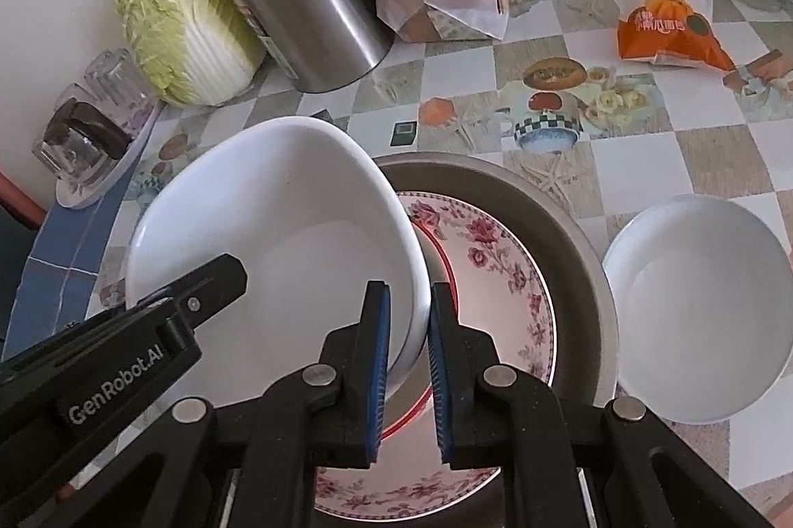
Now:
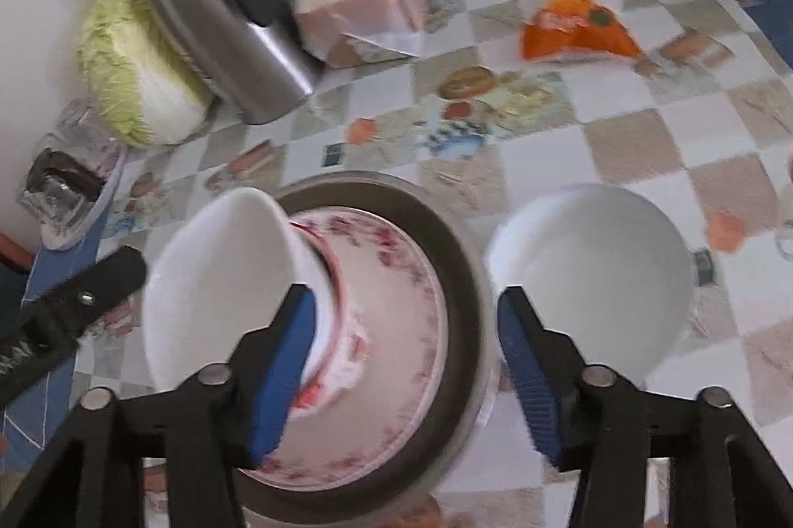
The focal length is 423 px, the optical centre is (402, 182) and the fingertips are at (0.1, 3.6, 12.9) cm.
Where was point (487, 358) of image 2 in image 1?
[601, 376]
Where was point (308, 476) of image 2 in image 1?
[373, 504]
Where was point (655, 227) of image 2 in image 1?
[767, 249]
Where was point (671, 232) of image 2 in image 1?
[781, 255]
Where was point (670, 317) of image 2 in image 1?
[778, 344]
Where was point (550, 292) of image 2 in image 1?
[658, 306]
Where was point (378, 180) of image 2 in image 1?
[473, 166]
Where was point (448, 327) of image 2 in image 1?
[557, 339]
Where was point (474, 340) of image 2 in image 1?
[584, 355]
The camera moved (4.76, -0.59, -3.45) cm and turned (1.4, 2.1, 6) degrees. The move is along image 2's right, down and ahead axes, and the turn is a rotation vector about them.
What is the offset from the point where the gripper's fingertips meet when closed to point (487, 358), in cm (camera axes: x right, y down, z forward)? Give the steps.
Match in image 1: (601, 376)
Lens distortion: too large to triangulate
Depth by eye ≈ 18.5 cm
Right of the camera ≈ 4.0 cm
Down from the camera ≈ 8.3 cm
From the fingertips = (right, down, depth) − fingertips = (4.0, 8.3, 18.5) − (0.1, 3.6, 12.9) = (3.9, 4.7, 5.6) cm
Between the fingers? no
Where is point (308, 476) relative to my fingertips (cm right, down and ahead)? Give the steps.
Match in image 1: (373, 504)
Lens distortion: too large to triangulate
Depth by eye ≈ 18.4 cm
Right of the camera ≈ -5.1 cm
Down from the camera ≈ 15.9 cm
From the fingertips = (right, down, depth) − fingertips = (-5.1, 15.9, 18.4) − (0.1, 3.6, 12.9) = (-5.2, 12.3, 5.5) cm
Between the fingers? no
